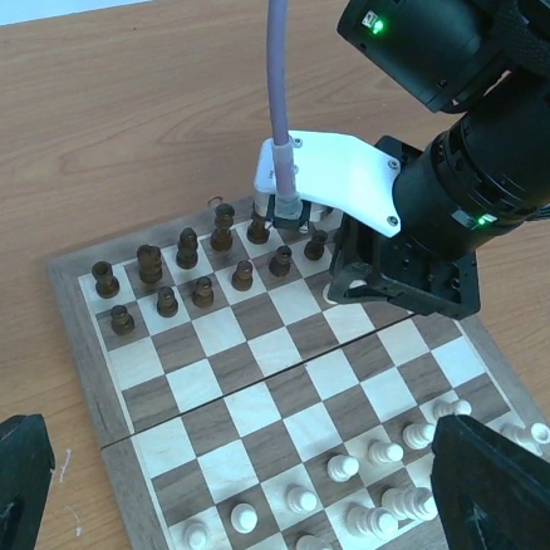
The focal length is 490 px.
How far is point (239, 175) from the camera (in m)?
0.44
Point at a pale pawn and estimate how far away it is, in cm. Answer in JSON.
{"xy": [408, 504], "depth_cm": 30.2}
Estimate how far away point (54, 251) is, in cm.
39.3
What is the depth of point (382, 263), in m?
0.25
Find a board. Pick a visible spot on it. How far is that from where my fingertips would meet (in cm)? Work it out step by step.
Where the fingertips would meet: at (241, 445), depth ~ 9.5 cm
Board: at (224, 404), depth ~ 32.7 cm
Forward = object depth - fingertip depth = 32.7 - 9.5 = 23.2 cm
Right of the fingertips ~ -1.0 cm
Down from the fingertips ~ 5.6 cm
Total distance = sqrt(forward**2 + right**2 + down**2) = sqrt(23.2**2 + (-1.0)**2 + 5.6**2) = 23.9 cm
